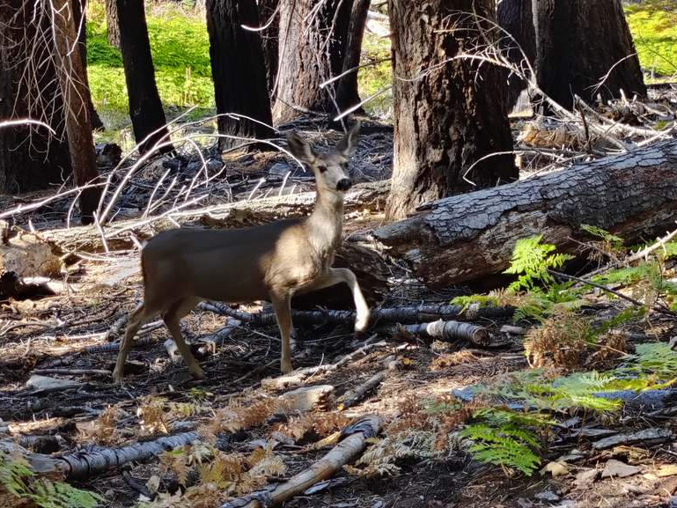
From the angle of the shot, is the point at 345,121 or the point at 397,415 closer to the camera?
the point at 397,415

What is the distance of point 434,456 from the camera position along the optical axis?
24.4ft

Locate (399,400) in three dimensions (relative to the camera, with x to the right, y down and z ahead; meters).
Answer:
(0.38, 0.91, 9.62)

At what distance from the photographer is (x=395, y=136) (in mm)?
16673

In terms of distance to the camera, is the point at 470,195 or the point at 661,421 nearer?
the point at 661,421

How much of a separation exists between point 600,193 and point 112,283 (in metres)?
6.53

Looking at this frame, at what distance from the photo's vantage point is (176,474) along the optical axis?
24.6 ft

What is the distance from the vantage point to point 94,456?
7951mm

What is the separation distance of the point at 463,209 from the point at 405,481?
5726 mm

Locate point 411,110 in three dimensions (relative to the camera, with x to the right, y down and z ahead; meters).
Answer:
(0.76, -1.48, 15.99)

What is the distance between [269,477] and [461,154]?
9030 mm

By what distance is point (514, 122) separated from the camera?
89.7 ft

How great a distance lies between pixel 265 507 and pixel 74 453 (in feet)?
5.41

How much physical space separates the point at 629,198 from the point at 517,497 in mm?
7386

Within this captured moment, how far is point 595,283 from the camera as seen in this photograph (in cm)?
1003

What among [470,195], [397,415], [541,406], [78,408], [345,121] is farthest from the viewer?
[345,121]

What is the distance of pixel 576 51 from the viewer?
24961 mm

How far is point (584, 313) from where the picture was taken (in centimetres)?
1150

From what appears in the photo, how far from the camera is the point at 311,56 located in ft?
98.8

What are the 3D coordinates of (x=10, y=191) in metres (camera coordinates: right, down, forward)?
(-5.40, -1.03, 25.41)

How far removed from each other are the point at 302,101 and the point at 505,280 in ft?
58.7

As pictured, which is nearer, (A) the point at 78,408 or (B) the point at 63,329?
(A) the point at 78,408

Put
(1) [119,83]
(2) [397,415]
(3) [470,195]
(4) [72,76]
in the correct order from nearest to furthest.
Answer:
(2) [397,415]
(3) [470,195]
(4) [72,76]
(1) [119,83]
